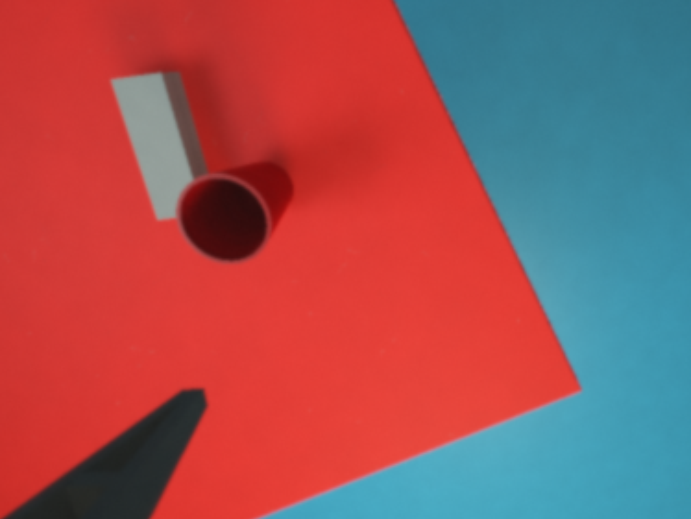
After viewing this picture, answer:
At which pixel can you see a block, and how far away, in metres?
(161, 135), 0.470 metres

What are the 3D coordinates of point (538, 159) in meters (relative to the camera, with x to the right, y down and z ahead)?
(0.495, -0.257, 1.239)

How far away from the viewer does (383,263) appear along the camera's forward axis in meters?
0.511

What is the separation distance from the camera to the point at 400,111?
0.453m

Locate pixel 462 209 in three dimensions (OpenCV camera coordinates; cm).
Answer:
(11.3, -4.8, 47.6)

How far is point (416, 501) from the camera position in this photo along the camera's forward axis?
68.16 inches

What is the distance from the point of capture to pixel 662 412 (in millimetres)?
1444

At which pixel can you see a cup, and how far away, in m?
(233, 211), 0.484 m

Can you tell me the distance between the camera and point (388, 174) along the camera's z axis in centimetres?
47.7

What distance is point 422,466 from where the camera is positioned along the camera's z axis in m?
1.671

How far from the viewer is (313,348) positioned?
22.16 inches

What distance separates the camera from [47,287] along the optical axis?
58.9cm

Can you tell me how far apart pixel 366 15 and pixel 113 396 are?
49.0 centimetres
